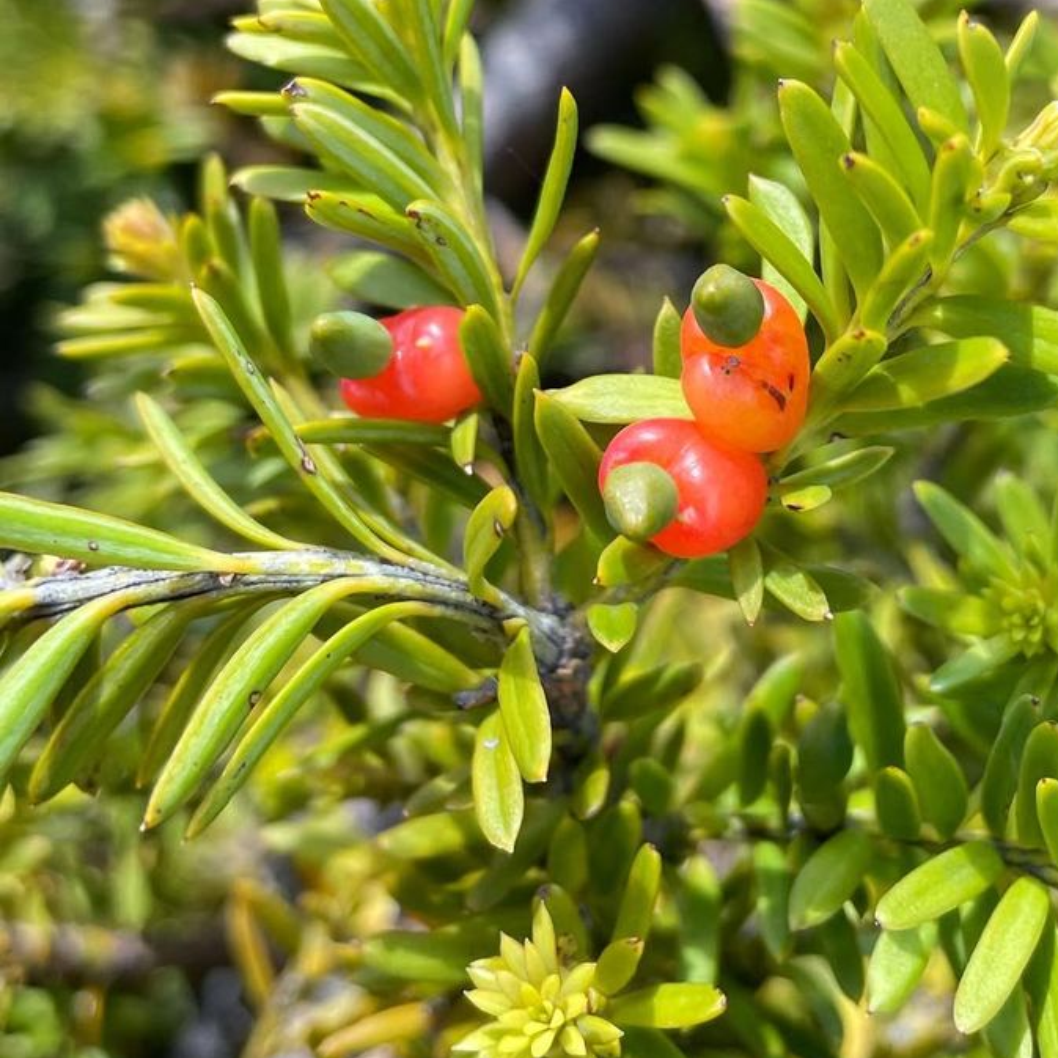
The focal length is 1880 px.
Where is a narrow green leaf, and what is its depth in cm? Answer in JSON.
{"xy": [283, 428], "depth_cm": 9.8}
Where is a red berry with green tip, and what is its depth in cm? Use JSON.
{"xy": [749, 378], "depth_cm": 9.5}
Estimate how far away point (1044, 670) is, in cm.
10.9
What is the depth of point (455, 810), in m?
0.111
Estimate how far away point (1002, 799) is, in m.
0.106
